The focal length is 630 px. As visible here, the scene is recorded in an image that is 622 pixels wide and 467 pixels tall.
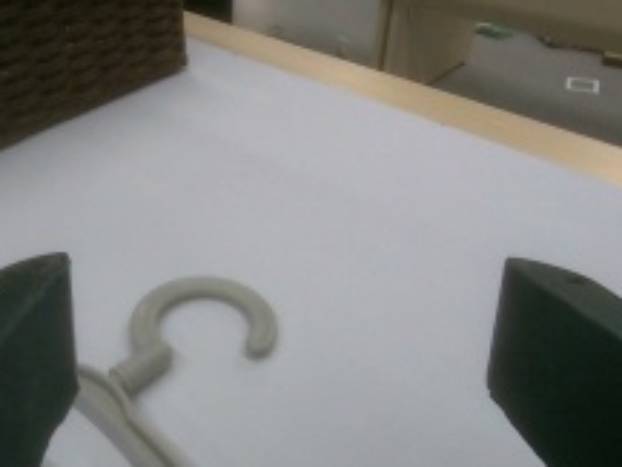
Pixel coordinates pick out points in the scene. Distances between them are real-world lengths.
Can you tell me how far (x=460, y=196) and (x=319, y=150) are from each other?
9.4 cm

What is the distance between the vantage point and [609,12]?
1.485 meters

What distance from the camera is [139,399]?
244 millimetres

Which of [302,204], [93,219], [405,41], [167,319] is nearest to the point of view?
[167,319]

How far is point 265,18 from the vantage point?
238.3cm

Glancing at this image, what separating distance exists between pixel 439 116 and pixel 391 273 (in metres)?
0.223

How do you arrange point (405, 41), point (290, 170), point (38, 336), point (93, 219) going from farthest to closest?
point (405, 41)
point (290, 170)
point (93, 219)
point (38, 336)

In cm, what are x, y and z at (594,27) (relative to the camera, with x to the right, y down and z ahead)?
(63.2, -46.6, 151.7)

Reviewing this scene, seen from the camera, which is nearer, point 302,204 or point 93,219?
point 93,219

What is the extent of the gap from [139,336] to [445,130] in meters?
0.275

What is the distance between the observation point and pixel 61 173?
37.2cm

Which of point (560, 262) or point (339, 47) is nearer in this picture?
point (560, 262)

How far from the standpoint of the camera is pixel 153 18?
46.1cm

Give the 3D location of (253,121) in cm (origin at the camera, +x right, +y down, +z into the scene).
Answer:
(-4.2, -7.9, 44.3)

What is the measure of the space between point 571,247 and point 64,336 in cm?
31.2

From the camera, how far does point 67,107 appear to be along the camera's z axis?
1.383ft

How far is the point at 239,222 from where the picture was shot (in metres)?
0.346

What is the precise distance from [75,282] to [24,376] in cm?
23.5

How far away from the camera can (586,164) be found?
0.460m

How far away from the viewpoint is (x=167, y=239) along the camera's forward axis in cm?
32.8

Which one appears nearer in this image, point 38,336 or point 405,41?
point 38,336

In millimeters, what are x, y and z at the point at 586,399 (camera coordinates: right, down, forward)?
(35, 21, 84)

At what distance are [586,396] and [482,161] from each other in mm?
348
